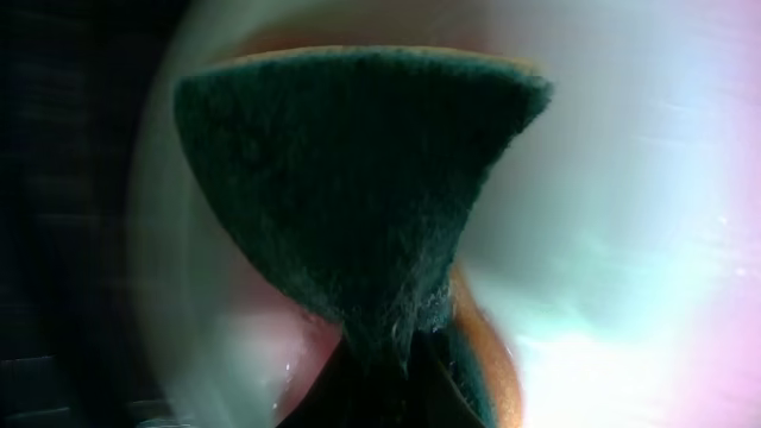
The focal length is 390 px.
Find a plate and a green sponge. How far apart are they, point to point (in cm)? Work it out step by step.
Plate: pixel (618, 238), depth ~ 10.0 cm
Green sponge: pixel (356, 189), depth ~ 8.9 cm
Difference in the image plane ~ 6.9 cm
Depth difference = 10.0 - 8.9 = 1.1 cm
Straight-line distance = sqrt(difference in the image plane**2 + depth difference**2) = sqrt(6.9**2 + 1.1**2) = 7.0 cm
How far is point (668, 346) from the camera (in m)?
0.105
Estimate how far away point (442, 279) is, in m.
0.101
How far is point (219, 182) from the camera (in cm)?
9.4
